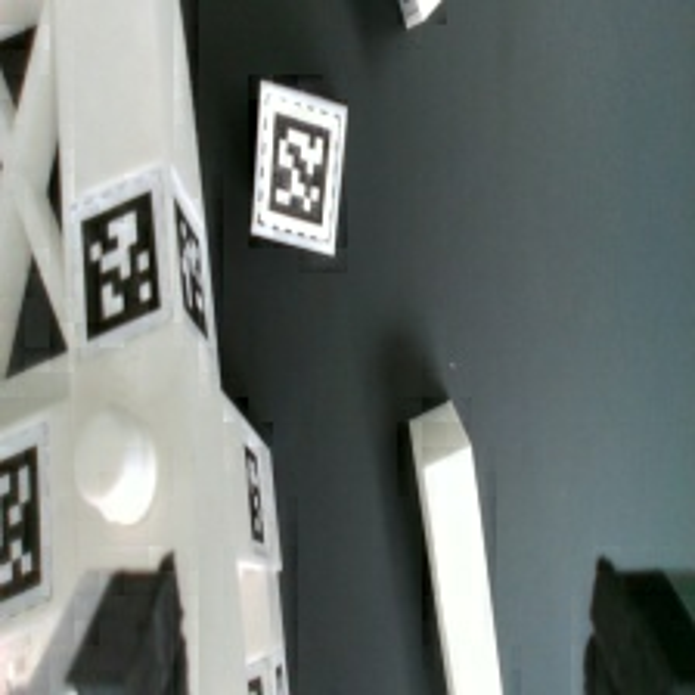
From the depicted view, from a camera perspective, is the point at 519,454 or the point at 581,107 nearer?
the point at 581,107

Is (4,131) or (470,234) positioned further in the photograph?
(470,234)

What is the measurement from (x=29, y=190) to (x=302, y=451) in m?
0.119

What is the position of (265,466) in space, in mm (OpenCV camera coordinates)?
(-37, 30, 209)

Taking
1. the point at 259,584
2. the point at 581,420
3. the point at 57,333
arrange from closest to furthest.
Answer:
the point at 259,584 → the point at 57,333 → the point at 581,420

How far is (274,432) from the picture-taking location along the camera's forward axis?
0.222 metres

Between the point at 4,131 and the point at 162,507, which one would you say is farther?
the point at 4,131

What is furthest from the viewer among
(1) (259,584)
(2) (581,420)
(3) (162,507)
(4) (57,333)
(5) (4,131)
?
(2) (581,420)

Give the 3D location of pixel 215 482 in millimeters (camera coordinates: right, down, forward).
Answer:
(-38, 22, 135)

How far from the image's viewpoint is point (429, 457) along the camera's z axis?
0.201m

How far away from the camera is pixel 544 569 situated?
9.60 inches

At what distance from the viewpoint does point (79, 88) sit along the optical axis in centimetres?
14.1

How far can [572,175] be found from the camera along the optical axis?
0.214 metres

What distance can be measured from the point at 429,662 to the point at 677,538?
130mm

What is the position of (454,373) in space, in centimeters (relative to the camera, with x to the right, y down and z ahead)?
(4.7, 0.8, 22.4)

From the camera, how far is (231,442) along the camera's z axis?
165 mm

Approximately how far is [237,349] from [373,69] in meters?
0.089

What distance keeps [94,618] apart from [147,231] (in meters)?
0.076

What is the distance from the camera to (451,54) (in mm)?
202

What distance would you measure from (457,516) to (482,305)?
55mm

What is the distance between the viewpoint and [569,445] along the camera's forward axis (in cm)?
23.5

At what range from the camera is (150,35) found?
0.142 m

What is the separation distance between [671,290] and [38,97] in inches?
10.12
